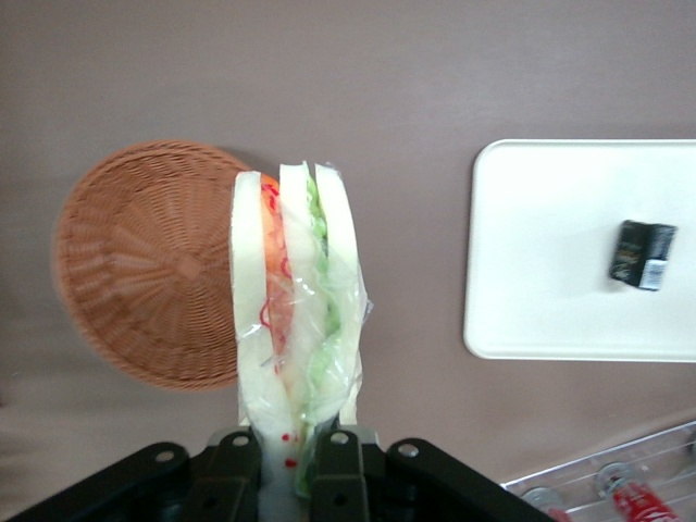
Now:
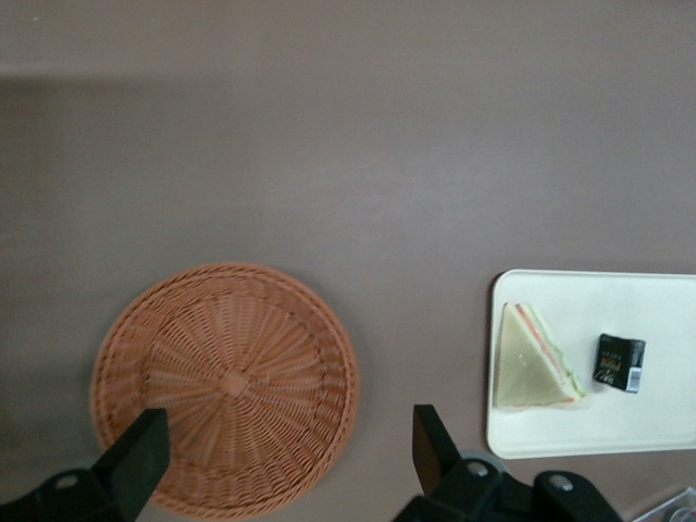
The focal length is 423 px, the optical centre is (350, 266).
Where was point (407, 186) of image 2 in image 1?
[367, 42]
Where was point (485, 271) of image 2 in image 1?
[470, 143]
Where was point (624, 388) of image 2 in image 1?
[638, 285]
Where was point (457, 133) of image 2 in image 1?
out of view
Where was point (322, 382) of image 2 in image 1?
hidden
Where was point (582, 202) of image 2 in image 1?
[609, 45]
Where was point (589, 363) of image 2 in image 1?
[605, 257]
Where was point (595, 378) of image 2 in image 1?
[609, 275]
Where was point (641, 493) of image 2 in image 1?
[661, 407]
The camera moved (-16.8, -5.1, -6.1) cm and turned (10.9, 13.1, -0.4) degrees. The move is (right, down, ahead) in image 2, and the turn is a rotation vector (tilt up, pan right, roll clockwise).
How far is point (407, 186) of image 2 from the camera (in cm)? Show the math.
In image 1: (367, 42)
Lens distortion: small
Corrected for the turn = (367, 42) rotated by (-10.9, -13.1, 0.4) degrees = (273, 134)
Parallax in x = 273 - 407 = -134 px
Pixels from centre = 273 - 350 = -77 px
Depth = (focal length * move right - pixels from centre * move ahead) / parallax = (423 * (-16.8) - (-77) * (-6.1)) / (-134) = (-7106.4 - 469.7) / (-134) = -7576.1 / (-134) = 56.5 cm
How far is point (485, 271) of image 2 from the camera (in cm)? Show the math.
In image 1: (470, 143)
Lens distortion: small
Corrected for the turn = (470, 143) rotated by (-10.9, -13.1, 0.4) degrees = (368, 230)
Parallax in x = 368 - 485 = -117 px
Pixels from centre = 368 - 350 = 18 px
Depth = (focal length * move right - pixels from centre * move ahead) / parallax = (423 * (-16.8) - 18 * (-6.1)) / (-117) = (-7106.4 - (-109.8)) / (-117) = -6996.6 / (-117) = 59.8 cm
